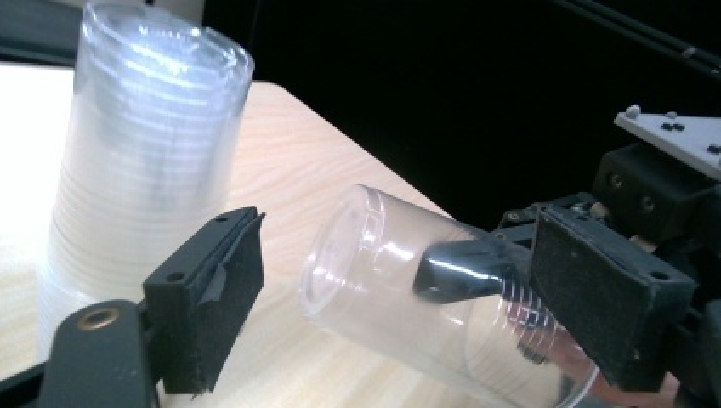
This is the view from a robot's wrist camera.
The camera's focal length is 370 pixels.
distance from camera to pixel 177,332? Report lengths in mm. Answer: 67 mm
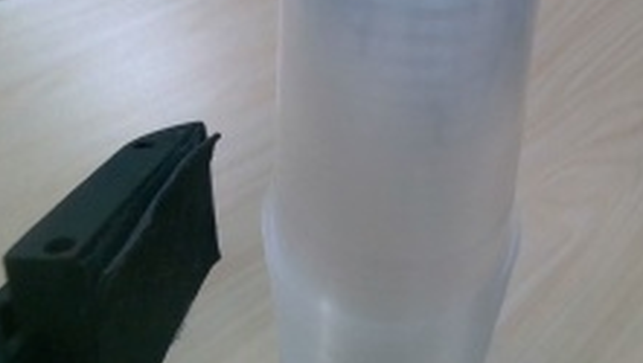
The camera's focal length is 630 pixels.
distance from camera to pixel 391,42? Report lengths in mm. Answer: 109 mm
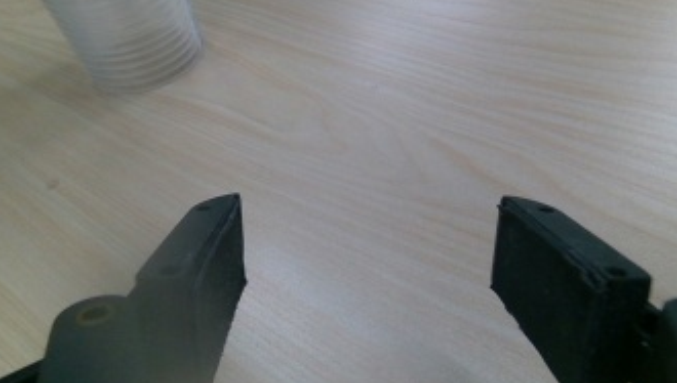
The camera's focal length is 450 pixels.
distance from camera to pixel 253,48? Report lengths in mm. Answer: 262 mm
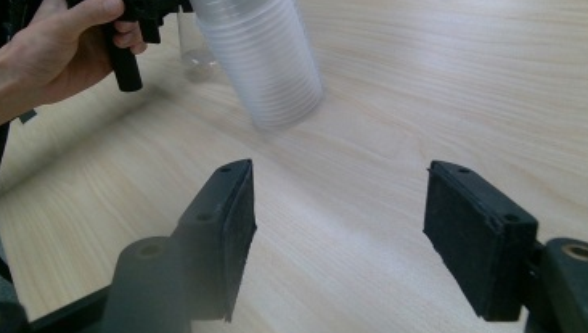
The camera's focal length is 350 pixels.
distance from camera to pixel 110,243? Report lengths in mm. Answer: 265 mm
